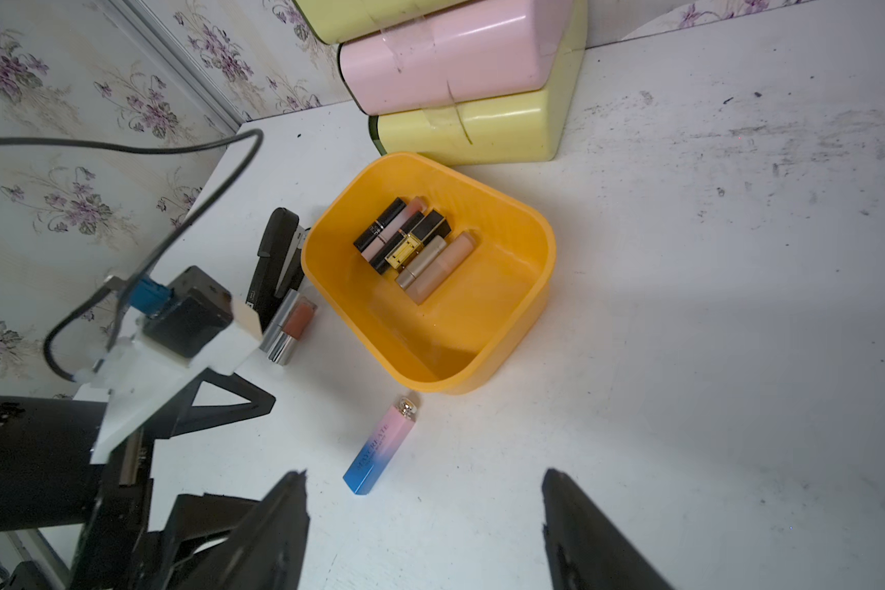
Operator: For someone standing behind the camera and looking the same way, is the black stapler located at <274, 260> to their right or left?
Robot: Left.
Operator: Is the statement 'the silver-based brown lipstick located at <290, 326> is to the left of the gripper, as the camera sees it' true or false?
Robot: True.
